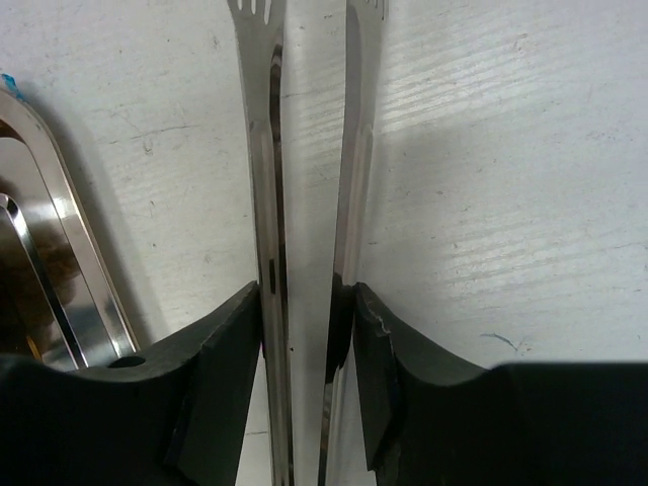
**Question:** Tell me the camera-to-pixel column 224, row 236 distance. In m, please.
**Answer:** 0.158

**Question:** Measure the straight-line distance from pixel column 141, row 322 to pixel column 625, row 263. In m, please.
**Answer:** 0.189

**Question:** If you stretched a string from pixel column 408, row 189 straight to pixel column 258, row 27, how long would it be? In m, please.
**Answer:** 0.076

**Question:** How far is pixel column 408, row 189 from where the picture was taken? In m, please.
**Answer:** 0.139

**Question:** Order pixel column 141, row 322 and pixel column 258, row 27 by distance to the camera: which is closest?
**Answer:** pixel column 258, row 27

